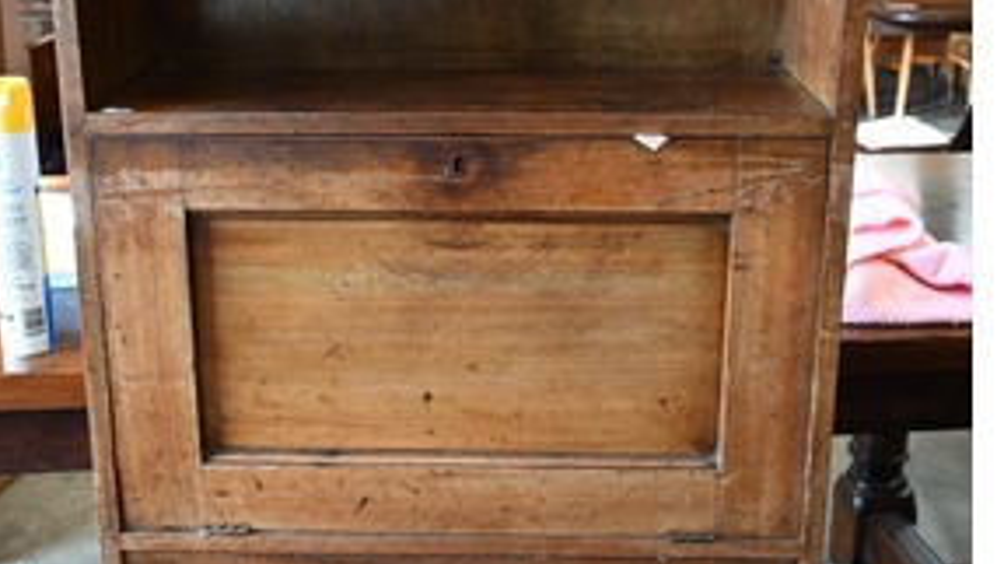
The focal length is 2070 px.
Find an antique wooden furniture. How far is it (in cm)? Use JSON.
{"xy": [460, 278], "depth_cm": 178.8}
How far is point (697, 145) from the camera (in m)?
1.733
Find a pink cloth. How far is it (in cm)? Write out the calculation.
Position in the image: (900, 257)
Opposite edges: (855, 162), (935, 324)
Size in pixels = sqrt((935 - 855)^2 + (324 - 162)^2) = 181 px
Actual size ≈ 20.1 cm
Depth = focal length * actual size / size in pixels = 2070 * 20.1 / 181 = 229.9 cm
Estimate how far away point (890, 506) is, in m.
3.076
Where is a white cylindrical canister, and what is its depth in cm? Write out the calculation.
Position in the image: (15, 215)
Opposite edges: (1, 75), (26, 355)
Size in pixels = sqrt((26 - 1)^2 + (355 - 75)^2) = 281 px
Actual size ≈ 27.9 cm
Depth = focal length * actual size / size in pixels = 2070 * 27.9 / 281 = 205.5 cm
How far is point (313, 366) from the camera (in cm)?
181.9
